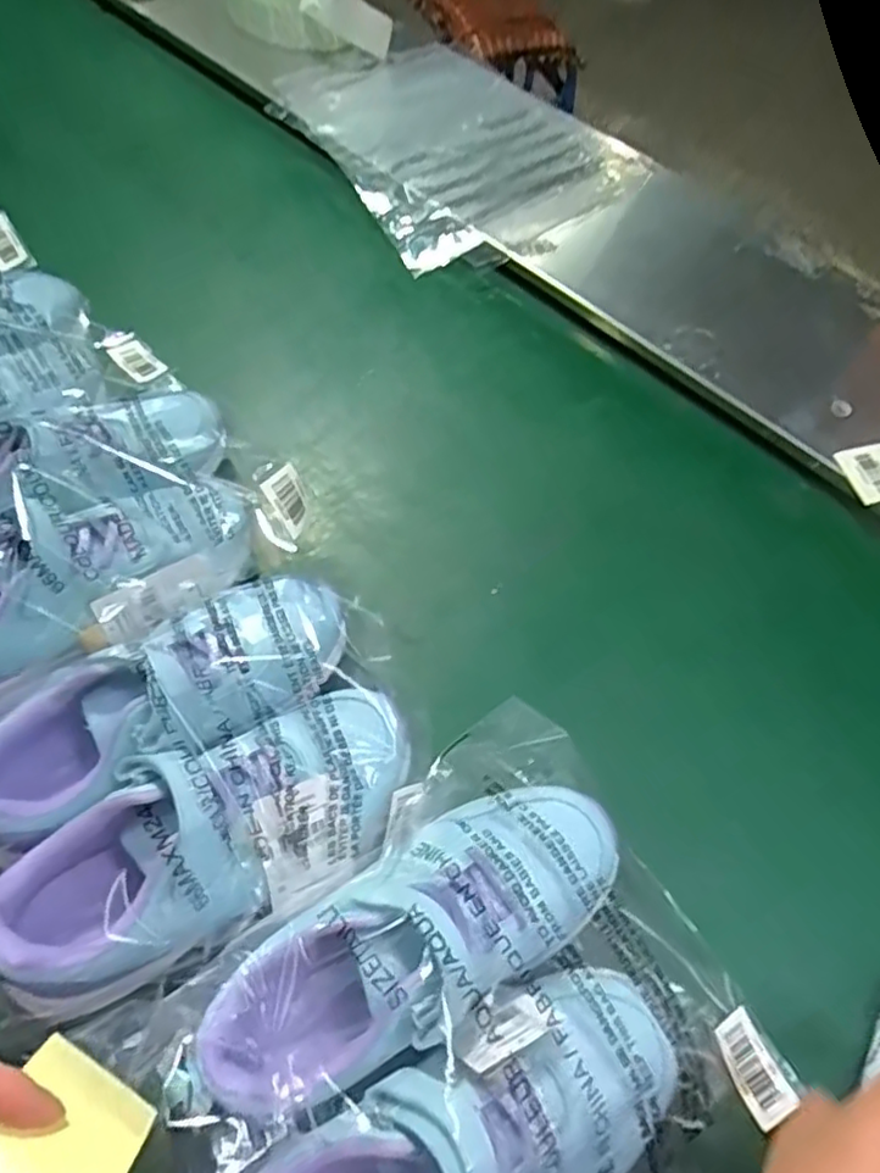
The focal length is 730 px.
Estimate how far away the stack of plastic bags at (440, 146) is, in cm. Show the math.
Endpoints: (278, 81), (649, 175)
True size ≈ 41.1 cm
Size in pixels = √((649 − 278)² + (175 − 81)²) = 383 px
Distance = focal length × true size ÷ size in pixels = 730 × 41.1 ÷ 383 = 78.3 cm
